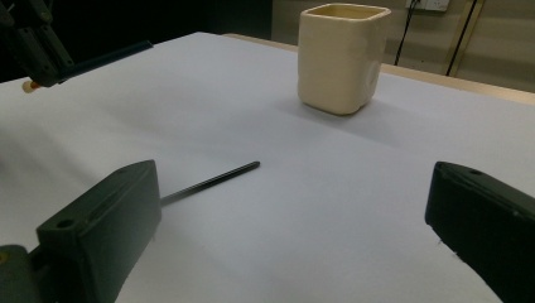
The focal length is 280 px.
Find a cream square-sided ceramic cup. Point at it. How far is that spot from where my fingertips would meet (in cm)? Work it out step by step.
Where the fingertips would meet: at (288, 166), depth ≈ 11.2 cm
Cream square-sided ceramic cup: at (342, 28), depth ≈ 27.1 cm
Ahead = object depth - fingertip depth = 27.1 - 11.2 = 15.9 cm
Right of the fingertips ≈ 6.6 cm
Down from the fingertips ≈ -12.8 cm
Straight-line distance = sqrt(ahead^2 + right^2 + down^2) = sqrt(15.9^2 + 6.6^2 + (-12.8)^2) = 21.5 cm
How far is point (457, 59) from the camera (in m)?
1.258
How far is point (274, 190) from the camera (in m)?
0.235
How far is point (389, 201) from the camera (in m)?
0.221
